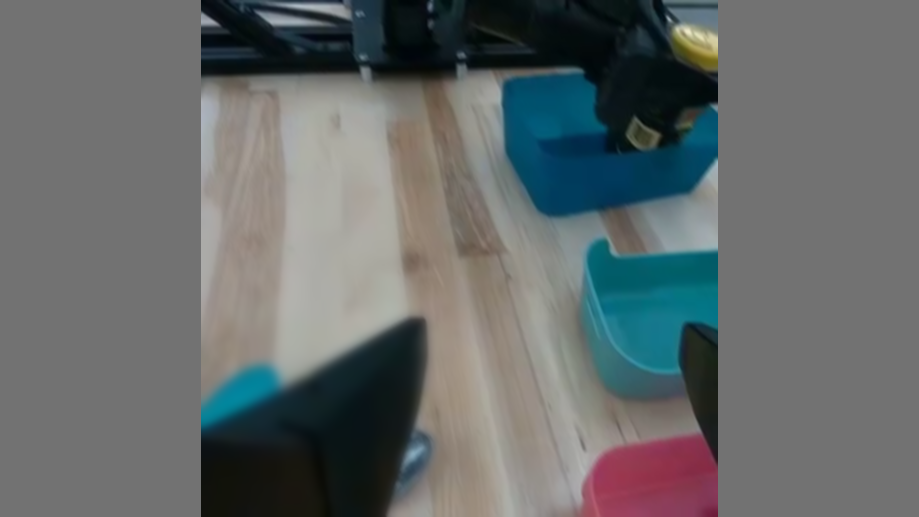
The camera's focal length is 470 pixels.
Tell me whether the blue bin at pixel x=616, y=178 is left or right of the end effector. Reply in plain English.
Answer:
In the photo, the blue bin at pixel x=616, y=178 is found to the right of the gripper.
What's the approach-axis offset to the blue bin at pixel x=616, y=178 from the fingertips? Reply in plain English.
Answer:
Moving straight along its axis, the tool tip reaches the level of the blue bin at pixel x=616, y=178 after 29.4 cm.
